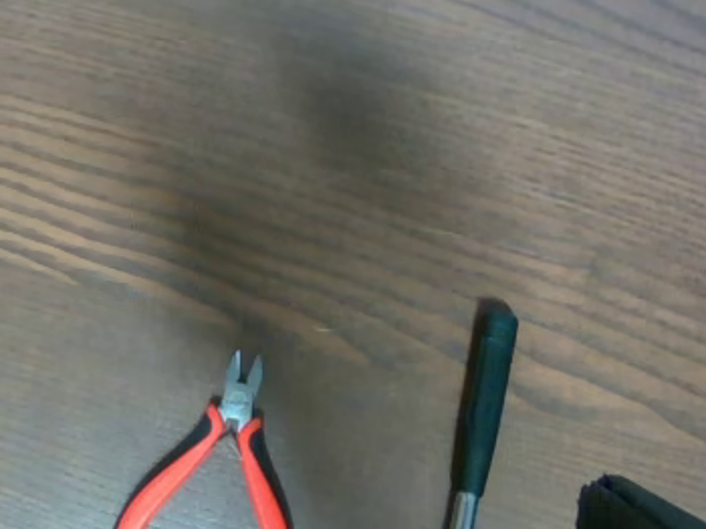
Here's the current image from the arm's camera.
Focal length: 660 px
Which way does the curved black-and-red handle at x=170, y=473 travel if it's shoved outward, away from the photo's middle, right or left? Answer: Left
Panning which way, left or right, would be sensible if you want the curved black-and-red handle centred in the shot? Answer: Left
